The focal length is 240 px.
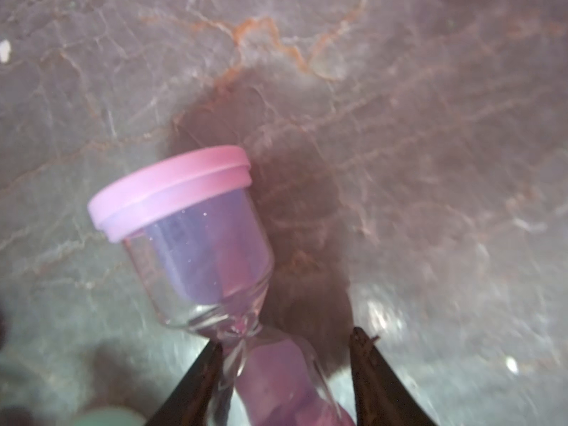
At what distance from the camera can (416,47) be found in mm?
85

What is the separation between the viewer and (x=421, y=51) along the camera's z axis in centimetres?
8.5

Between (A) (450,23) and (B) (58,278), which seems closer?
(A) (450,23)

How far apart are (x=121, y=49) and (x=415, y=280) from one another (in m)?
0.142

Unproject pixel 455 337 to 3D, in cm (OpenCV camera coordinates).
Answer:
(7.1, 4.7, 9.8)

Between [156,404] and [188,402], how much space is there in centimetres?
6.6

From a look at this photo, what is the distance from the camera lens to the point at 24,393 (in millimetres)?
112

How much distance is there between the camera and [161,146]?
0.094 m

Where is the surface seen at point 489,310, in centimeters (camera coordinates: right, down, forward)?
(8.3, 3.6, 9.6)

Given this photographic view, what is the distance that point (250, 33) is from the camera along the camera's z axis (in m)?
0.087

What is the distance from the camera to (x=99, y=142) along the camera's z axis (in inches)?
3.76

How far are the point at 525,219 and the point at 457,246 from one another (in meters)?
0.027

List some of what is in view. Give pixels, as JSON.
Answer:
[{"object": "pink-capped hourglass", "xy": [189, 229]}]

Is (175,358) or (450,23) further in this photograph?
(175,358)

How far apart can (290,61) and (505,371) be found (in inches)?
5.71

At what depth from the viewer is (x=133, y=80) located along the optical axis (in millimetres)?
92

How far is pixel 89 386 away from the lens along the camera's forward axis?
110mm
